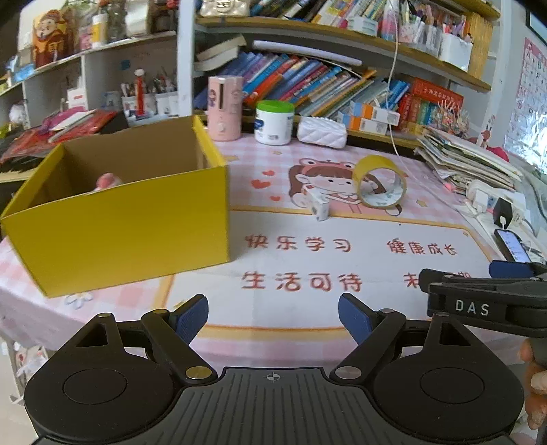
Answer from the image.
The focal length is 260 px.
* **d(the spot at pixel 231,36, the spot at pixel 371,203) (inches):** 25
* **depth of the spot at pixel 371,203 (inches):** 16
* **the spot at pixel 248,123 range from camera (inches):** 26
